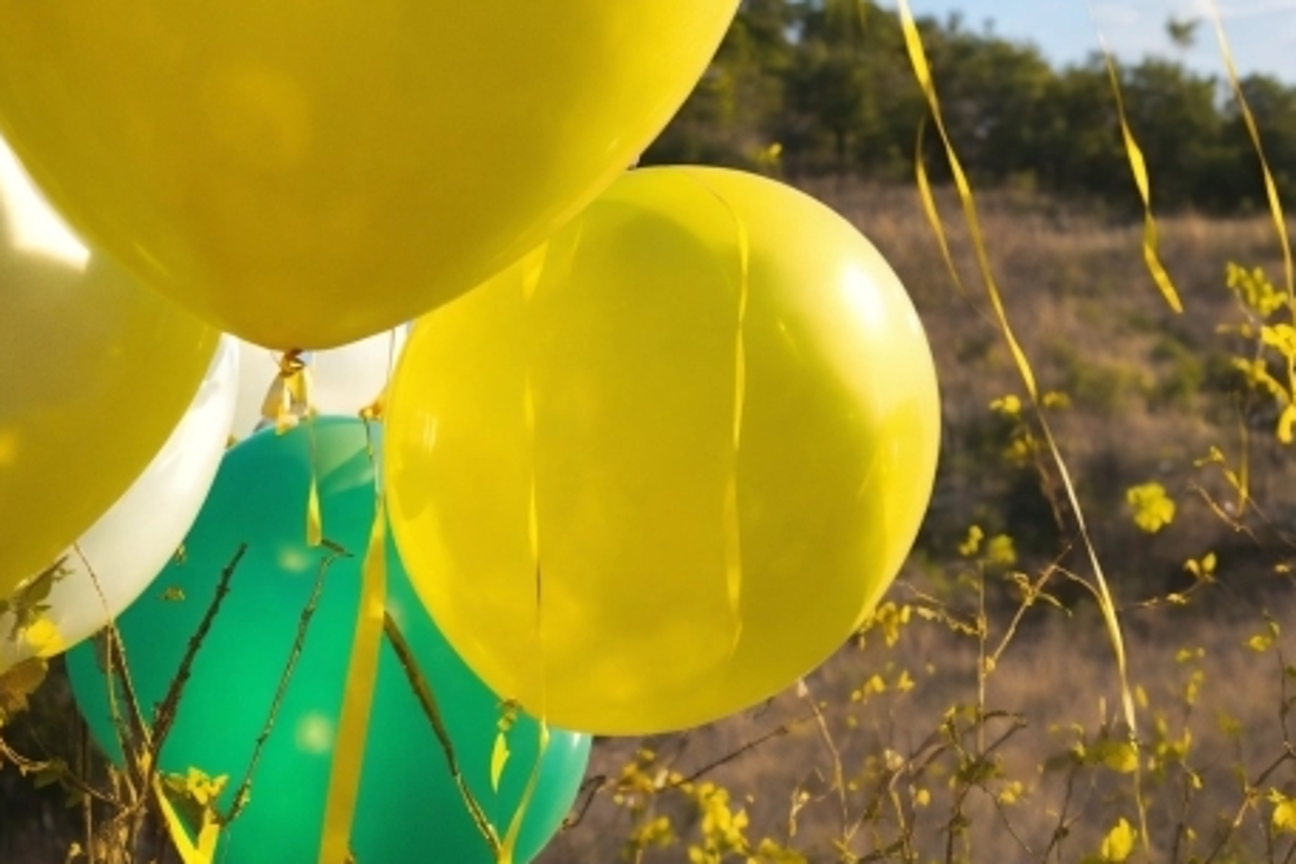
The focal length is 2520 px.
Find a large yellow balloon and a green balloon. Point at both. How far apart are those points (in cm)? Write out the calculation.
Large yellow balloon: pixel (666, 453), depth ≈ 111.3 cm
Green balloon: pixel (299, 737), depth ≈ 127.7 cm
Difference in the image plane ≈ 25.0 cm
Depth difference = 127.7 − 111.3 = 16.4 cm
Straight-line distance = √(difference in the image plane² + depth difference²) = √(25.0² + 16.4²) = 29.9 cm
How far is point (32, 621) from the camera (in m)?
1.154
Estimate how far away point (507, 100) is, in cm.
87.4
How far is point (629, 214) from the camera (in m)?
1.164
